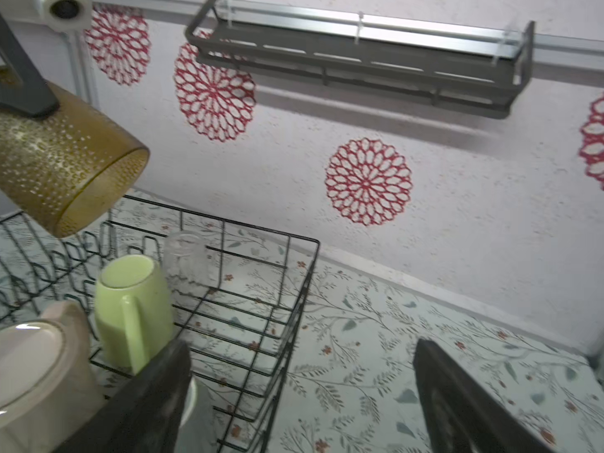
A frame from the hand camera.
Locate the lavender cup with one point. not found
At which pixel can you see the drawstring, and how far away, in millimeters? drawstring not found
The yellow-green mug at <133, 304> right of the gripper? no
